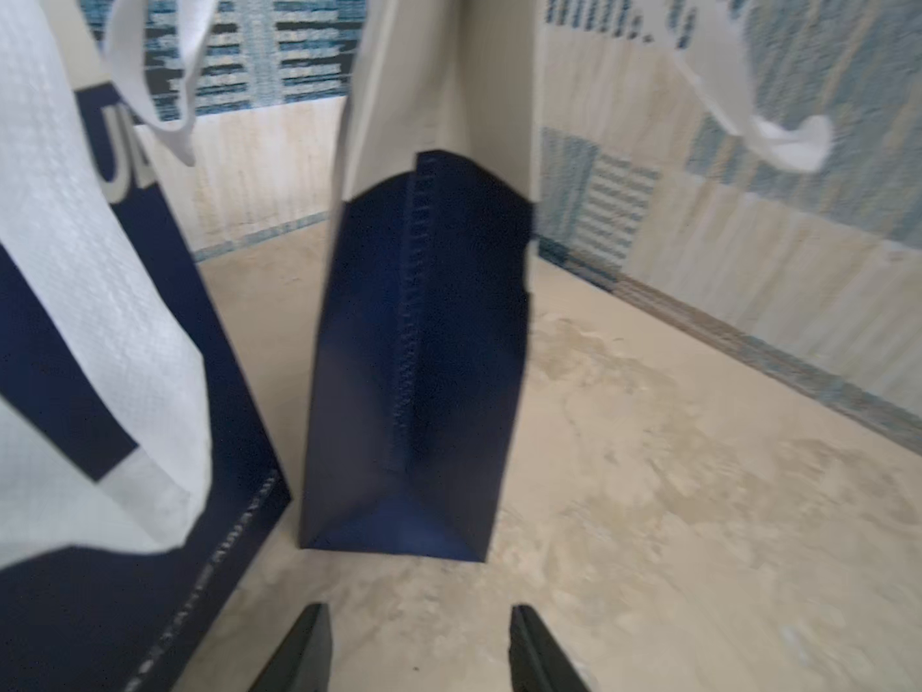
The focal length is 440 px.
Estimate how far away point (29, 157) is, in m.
0.08
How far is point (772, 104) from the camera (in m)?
0.36
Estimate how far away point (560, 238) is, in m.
0.56
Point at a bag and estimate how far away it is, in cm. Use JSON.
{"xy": [421, 346], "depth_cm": 15.4}
